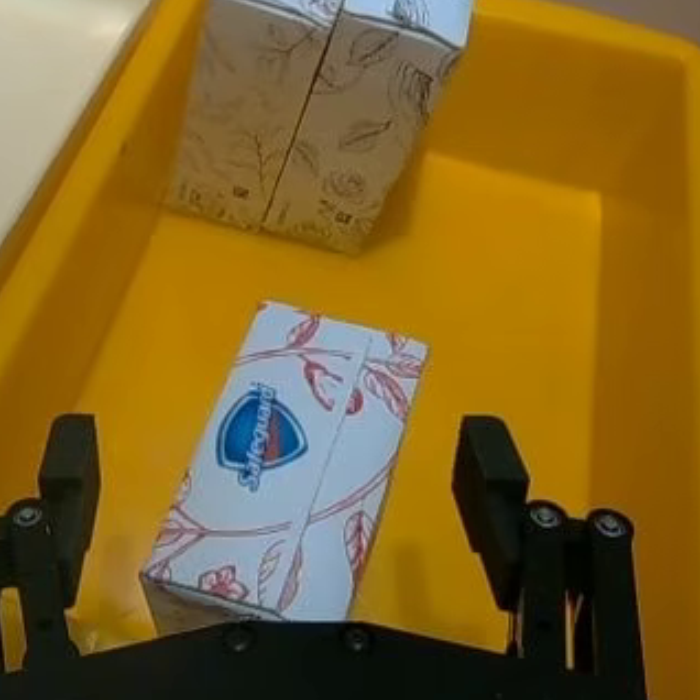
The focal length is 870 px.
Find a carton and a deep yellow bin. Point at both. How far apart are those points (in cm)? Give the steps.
Carton: at (395, 49), depth ≈ 23.4 cm
Deep yellow bin: at (547, 247), depth ≈ 31.7 cm
Gap across the image ≈ 8.9 cm
Depth gap = 31.7 - 23.4 = 8.3 cm
Straight-line distance = √(gap across the image² + depth gap²) = √(8.9² + 8.3²) = 12.2 cm
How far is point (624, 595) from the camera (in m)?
0.135
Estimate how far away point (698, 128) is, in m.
0.262
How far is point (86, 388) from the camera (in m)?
0.270
